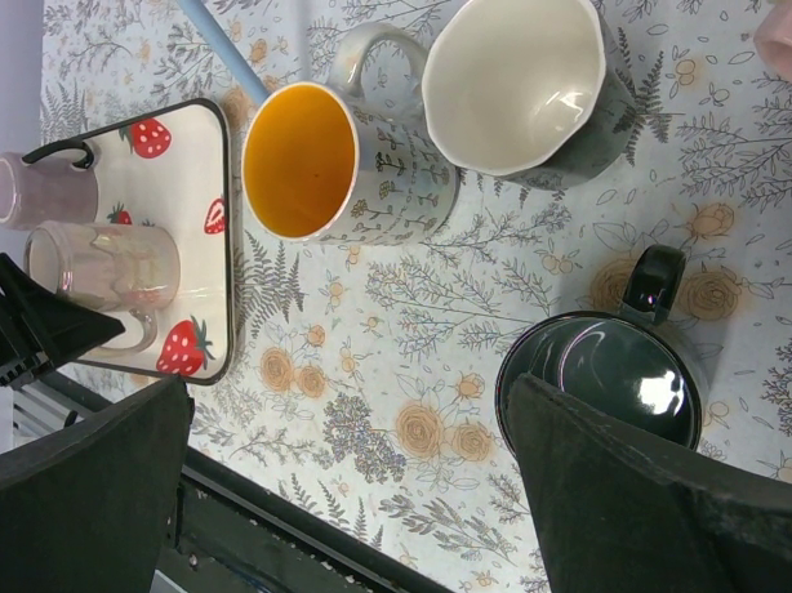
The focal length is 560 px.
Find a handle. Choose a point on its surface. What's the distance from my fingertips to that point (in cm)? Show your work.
Where the fingertips would meet: at (347, 384), depth ≈ 14.9 cm
Handle: at (658, 270), depth ≈ 24.3 cm
Ahead = object depth − fingertip depth = 24.3 − 14.9 = 9.4 cm
Right of the fingertips ≈ 13.6 cm
Down from the fingertips ≈ -3.8 cm
Total distance = √(ahead² + right² + down²) = √(9.4² + 13.6² + (-3.8)²) = 17.0 cm
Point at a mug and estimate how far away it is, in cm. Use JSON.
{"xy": [324, 170], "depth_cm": 37.3}
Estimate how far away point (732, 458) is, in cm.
29.5
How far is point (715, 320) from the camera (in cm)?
29.5
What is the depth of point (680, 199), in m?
0.301
